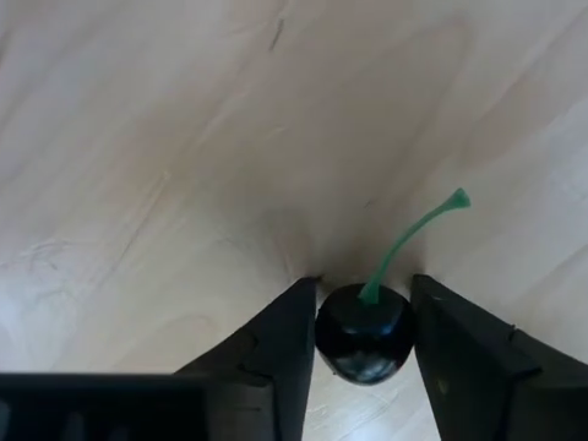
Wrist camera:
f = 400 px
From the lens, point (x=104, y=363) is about 12.2 centimeters away.
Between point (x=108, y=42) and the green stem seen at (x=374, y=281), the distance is 7.9 centimeters.
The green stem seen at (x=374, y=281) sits 10.0 centimeters from the camera.
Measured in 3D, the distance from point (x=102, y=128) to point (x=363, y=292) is 7.1 centimeters.
